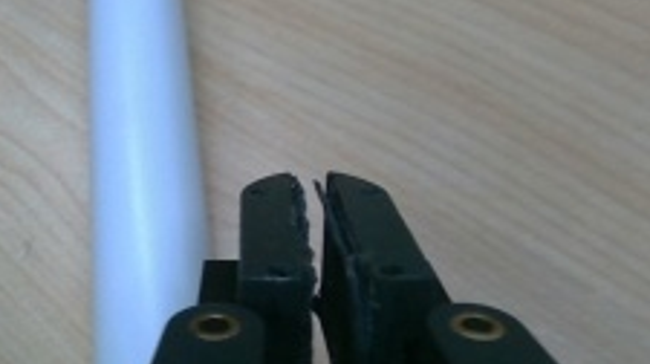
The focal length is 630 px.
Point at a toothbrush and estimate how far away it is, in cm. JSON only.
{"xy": [143, 128], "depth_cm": 14.8}
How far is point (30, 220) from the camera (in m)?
0.152
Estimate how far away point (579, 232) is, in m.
0.145
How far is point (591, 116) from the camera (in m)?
0.159
